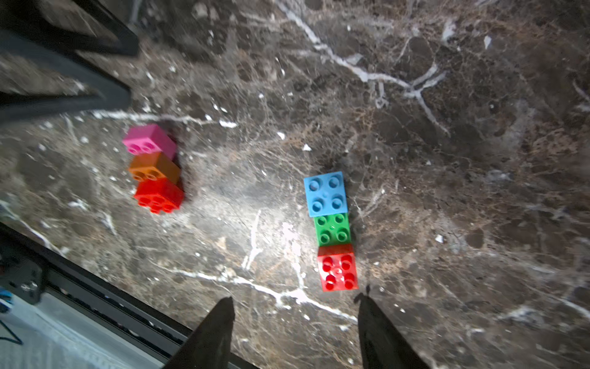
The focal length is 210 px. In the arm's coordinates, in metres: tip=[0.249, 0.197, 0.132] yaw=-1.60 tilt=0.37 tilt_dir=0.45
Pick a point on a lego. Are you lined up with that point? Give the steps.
Lego: at (332, 229)
Where the gripper would land: (313, 230)
Error right in the image ~ 0.018 m
Error up in the image ~ 0.002 m
Image right, in the arm's axes = (cos(yaw), sin(yaw)) = (cos(-1.60), sin(-1.60)) = (-0.029, -1.000)
Image up, in the arm's axes = (-sin(yaw), cos(yaw)) = (1.000, -0.029)
Move = error right * image right + error up * image up = 0.018 * (-0.029, -1.000) + 0.002 * (1.000, -0.029) = (0.001, -0.018) m
New position = tip + move = (0.249, 0.197) + (0.001, -0.018) = (0.250, 0.179) m
Length of the move = sqrt(0.001**2 + (-0.018)**2) = 0.018 m
Lined up (within 0.02 m)? 0.018 < 0.02, so yes
